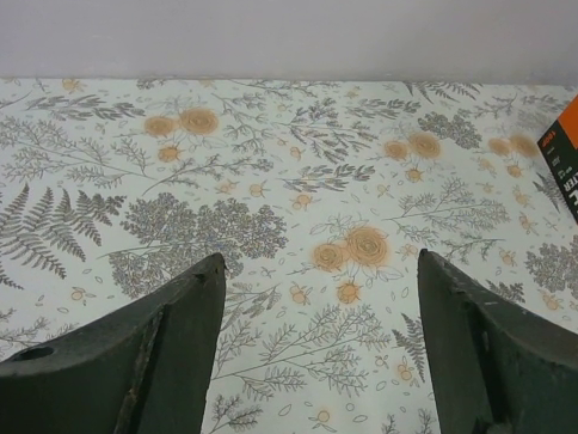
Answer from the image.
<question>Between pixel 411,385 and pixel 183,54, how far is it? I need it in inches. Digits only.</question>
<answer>15.9</answer>
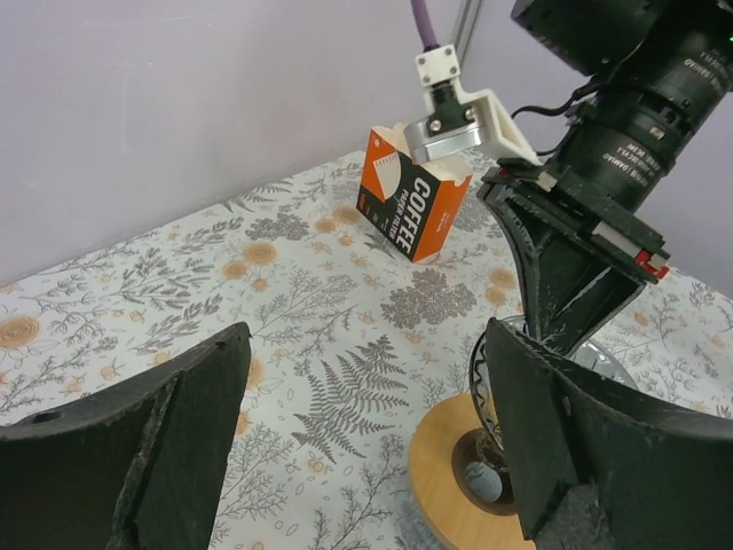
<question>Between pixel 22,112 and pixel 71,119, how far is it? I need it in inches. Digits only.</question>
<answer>1.6</answer>
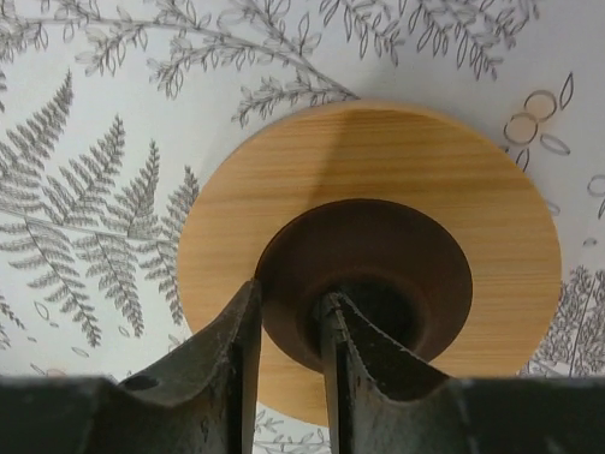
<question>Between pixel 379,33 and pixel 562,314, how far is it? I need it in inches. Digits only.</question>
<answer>4.5</answer>
